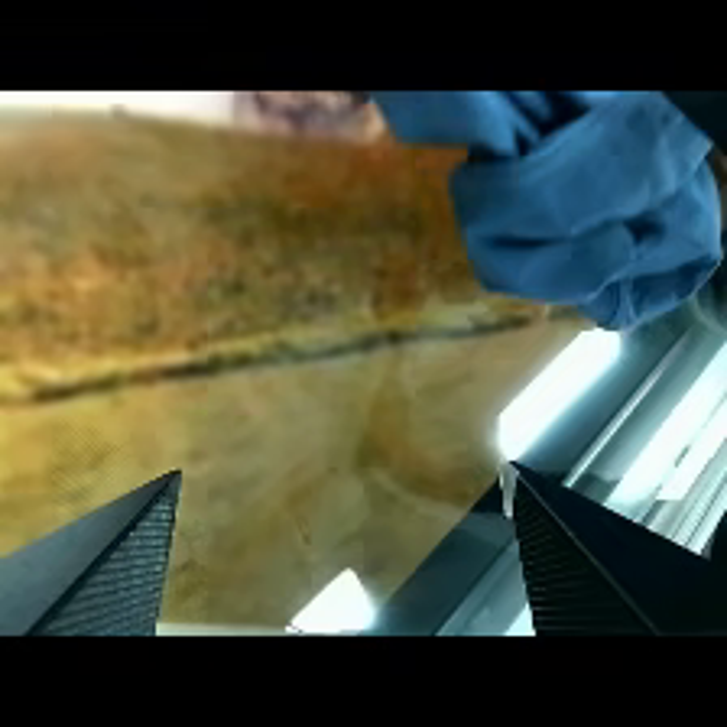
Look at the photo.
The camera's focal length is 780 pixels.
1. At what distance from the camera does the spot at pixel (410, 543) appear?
42.6 centimeters.
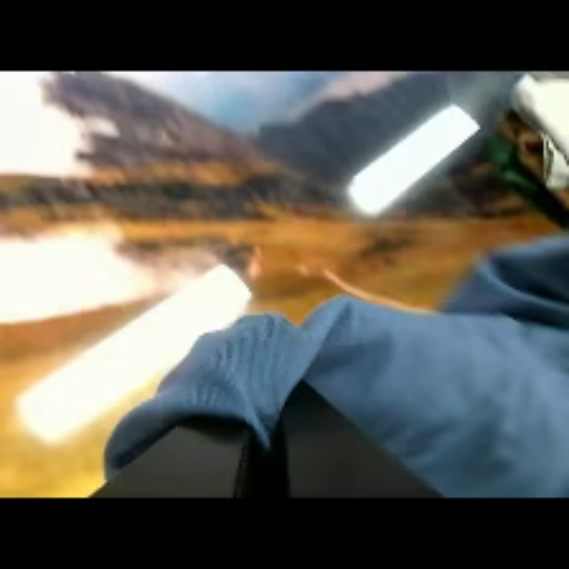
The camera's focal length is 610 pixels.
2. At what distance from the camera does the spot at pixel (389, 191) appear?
82.8 centimeters.
